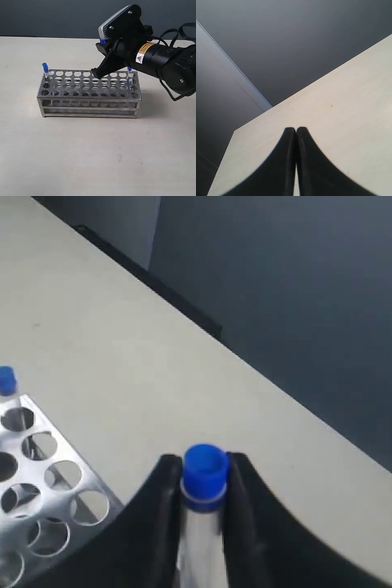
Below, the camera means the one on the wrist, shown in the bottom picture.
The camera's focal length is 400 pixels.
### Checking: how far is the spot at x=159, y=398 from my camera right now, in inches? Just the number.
18.2

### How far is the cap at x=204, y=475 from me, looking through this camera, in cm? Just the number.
10.2

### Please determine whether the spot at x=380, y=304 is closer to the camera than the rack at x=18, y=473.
no

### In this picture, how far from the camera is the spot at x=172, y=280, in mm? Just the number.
1109

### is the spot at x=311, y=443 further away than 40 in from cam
no

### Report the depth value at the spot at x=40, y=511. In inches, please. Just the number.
9.3

